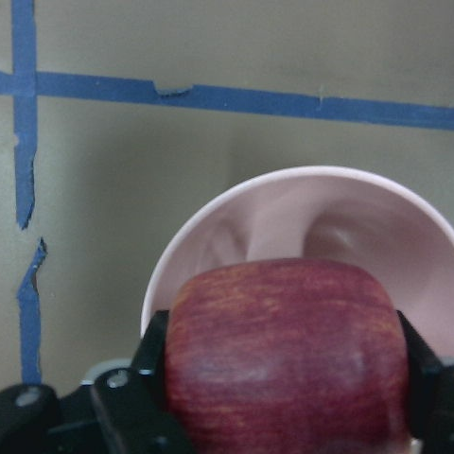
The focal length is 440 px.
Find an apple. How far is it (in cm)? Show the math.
Position in the image: (287, 359)
Opposite edges: (165, 356), (406, 356)
Size in the image = 406 − 165 = 241 px
Physical size ≈ 6.5 cm
Distance from the camera = focal length × physical size / size in the image = 440 × 6.5 / 241 = 11.9 cm
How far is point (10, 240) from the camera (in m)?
0.20
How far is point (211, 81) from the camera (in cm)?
18.8
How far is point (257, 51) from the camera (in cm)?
18.6
